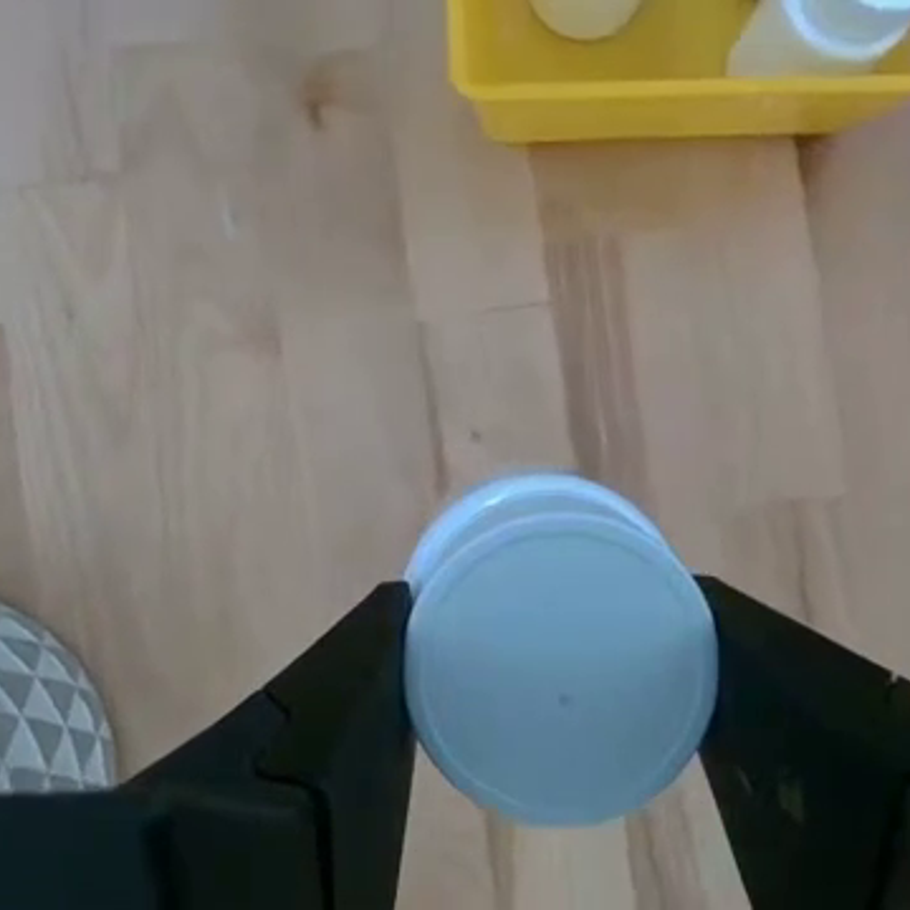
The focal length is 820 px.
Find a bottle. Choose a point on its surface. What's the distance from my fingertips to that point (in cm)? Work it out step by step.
Where the fingertips would meet: pixel (540, 607), depth ~ 11.0 cm
Bottle: pixel (807, 36), depth ~ 23.3 cm
Ahead = object depth - fingertip depth = 23.3 - 11.0 = 12.3 cm
Right of the fingertips ~ 8.8 cm
Down from the fingertips ~ -14.1 cm
Straight-line distance = sqrt(ahead**2 + right**2 + down**2) = sqrt(12.3**2 + 8.8**2 + (-14.1)**2) = 20.7 cm
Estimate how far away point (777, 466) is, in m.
0.282
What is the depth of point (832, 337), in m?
0.284
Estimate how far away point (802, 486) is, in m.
0.282
